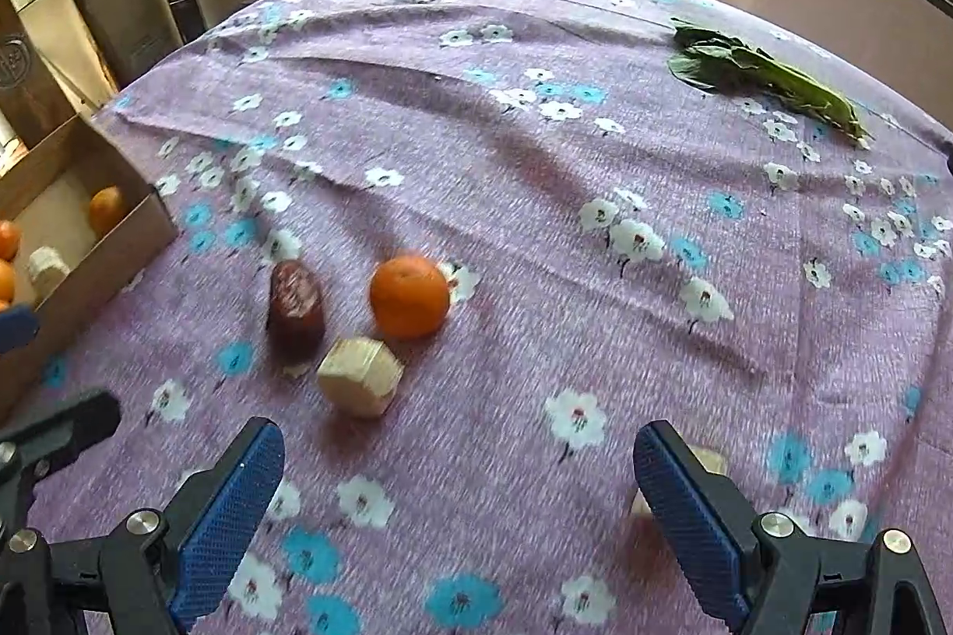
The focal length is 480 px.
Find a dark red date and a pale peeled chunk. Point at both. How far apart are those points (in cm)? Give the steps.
Dark red date: at (296, 306), depth ≈ 18.7 cm
Pale peeled chunk: at (360, 377), depth ≈ 16.4 cm
Difference in the image plane ≈ 4.0 cm
Depth difference = 18.7 − 16.4 = 2.3 cm
Total distance = √(difference in the image plane² + depth difference²) = √(4.0² + 2.3²) = 4.6 cm
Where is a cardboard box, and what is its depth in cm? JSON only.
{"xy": [100, 260], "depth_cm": 20.6}
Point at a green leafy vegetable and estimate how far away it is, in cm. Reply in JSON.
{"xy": [769, 77], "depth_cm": 29.9}
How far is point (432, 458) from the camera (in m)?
0.17
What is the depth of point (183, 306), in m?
0.22
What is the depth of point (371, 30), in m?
0.38
